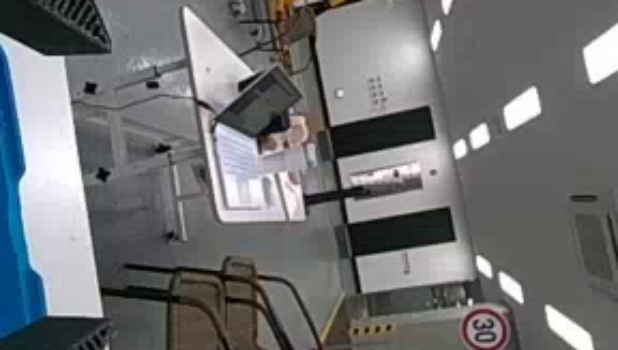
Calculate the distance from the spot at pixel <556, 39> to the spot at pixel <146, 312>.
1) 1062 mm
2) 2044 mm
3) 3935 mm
3) 3935 mm
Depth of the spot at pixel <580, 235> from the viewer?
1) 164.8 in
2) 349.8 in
1) 164.8 in
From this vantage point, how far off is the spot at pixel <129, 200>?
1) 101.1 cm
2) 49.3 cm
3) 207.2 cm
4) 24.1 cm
3) 207.2 cm
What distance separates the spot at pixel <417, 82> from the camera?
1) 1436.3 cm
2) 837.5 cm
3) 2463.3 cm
2) 837.5 cm
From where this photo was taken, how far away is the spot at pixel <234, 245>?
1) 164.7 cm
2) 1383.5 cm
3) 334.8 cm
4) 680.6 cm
3) 334.8 cm
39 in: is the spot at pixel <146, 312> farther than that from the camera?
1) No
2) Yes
2) Yes
